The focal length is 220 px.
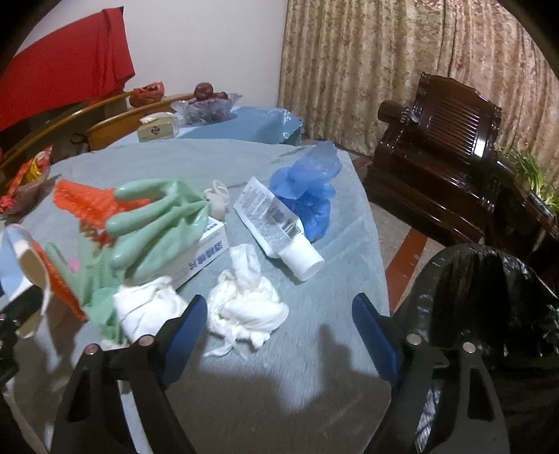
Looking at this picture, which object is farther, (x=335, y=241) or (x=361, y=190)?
(x=361, y=190)

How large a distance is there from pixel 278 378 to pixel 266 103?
2571 mm

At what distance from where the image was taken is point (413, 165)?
92.1 centimetres

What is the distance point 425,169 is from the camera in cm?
88.1

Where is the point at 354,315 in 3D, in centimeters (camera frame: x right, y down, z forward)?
(4.2, 4.3, 11.0)

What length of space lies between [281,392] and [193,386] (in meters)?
0.060

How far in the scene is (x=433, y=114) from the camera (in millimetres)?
1075

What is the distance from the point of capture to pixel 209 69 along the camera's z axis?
139.6 cm

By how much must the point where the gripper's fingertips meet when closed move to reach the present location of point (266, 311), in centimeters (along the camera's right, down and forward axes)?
(-1.0, 1.0, 0.2)

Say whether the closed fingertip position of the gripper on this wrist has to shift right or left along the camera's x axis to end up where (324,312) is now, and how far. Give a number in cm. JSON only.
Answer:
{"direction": "right", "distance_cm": 3.3}

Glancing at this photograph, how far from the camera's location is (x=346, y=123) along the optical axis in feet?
6.070

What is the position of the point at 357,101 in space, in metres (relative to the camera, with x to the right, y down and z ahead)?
(0.739, -1.299, 1.643)

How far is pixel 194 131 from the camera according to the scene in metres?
0.559

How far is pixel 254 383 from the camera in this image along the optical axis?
0.389 feet

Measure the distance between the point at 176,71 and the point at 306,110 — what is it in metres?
1.401

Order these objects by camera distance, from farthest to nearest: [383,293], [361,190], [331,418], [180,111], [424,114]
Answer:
[424,114]
[180,111]
[361,190]
[383,293]
[331,418]

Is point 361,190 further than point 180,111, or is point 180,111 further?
point 180,111

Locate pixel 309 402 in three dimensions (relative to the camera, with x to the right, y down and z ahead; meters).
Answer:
(0.019, 0.103, 0.105)

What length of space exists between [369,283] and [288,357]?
87 millimetres

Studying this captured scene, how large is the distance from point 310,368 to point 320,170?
15.5 cm

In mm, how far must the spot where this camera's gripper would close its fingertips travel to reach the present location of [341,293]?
61

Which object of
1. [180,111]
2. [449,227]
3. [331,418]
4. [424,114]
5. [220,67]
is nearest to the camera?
[331,418]

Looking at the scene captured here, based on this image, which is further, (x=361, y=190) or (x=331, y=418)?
(x=361, y=190)

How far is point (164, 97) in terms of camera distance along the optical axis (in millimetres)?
1141

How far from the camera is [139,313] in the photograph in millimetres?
105

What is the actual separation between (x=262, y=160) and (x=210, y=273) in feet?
0.815

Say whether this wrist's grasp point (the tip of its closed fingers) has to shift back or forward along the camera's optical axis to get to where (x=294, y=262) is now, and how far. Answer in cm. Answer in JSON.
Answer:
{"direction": "forward", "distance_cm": 5.0}
